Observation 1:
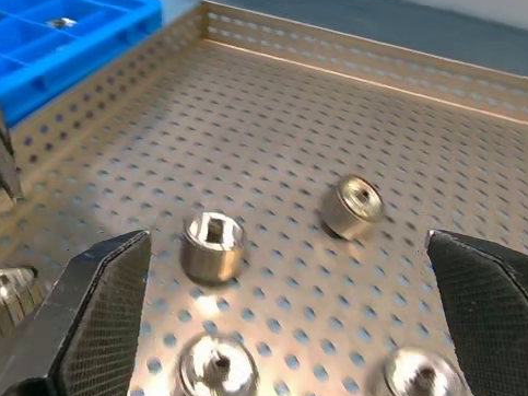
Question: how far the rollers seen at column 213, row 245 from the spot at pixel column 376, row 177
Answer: about 0.145 meters

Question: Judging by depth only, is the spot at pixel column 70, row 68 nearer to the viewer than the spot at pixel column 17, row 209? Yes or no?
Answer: no

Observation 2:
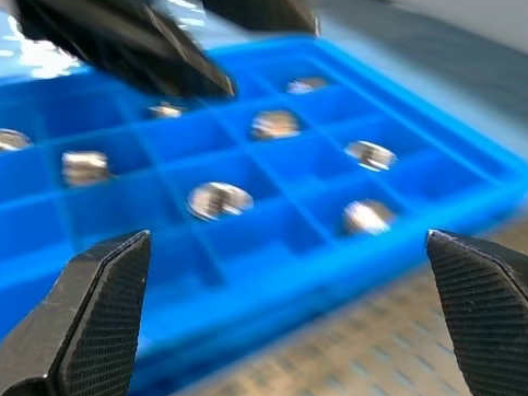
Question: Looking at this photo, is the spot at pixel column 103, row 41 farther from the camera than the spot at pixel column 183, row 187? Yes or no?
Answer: no

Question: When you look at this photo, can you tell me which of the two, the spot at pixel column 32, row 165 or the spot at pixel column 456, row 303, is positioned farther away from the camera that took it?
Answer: the spot at pixel column 32, row 165

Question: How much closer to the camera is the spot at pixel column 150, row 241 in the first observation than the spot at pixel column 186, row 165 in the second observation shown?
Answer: 0.126 meters

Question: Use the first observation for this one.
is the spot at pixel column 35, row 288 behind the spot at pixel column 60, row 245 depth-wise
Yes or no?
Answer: no

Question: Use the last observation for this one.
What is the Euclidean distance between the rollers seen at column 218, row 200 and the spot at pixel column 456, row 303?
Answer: about 0.154 meters

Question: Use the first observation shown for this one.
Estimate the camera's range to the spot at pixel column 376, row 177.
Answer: about 0.318 meters

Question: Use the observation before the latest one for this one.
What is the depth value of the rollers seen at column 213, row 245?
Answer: about 0.231 meters

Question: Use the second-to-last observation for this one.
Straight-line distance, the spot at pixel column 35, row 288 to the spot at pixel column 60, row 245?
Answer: about 0.043 meters

